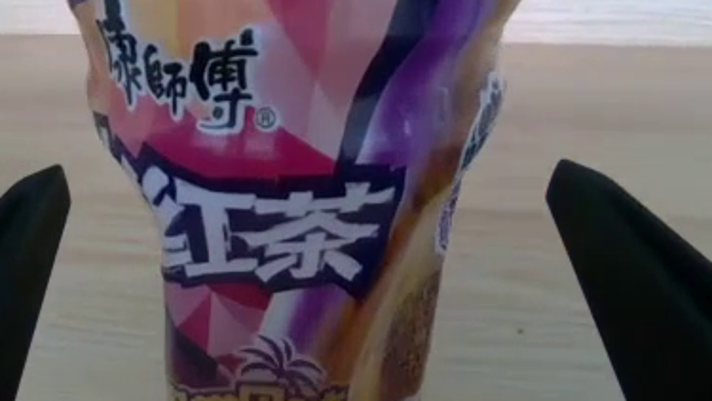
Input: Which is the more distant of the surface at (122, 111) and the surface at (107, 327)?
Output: the surface at (107, 327)
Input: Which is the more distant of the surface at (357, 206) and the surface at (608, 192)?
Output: the surface at (608, 192)
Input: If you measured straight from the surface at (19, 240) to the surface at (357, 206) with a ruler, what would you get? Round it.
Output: approx. 0.06 m
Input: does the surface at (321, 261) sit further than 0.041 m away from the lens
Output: yes
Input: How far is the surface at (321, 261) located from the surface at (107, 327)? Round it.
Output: approx. 0.18 m
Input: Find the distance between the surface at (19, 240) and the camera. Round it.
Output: approx. 0.09 m
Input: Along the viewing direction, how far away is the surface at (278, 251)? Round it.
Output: approx. 0.08 m
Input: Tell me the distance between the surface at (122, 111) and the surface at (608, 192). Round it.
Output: approx. 0.08 m
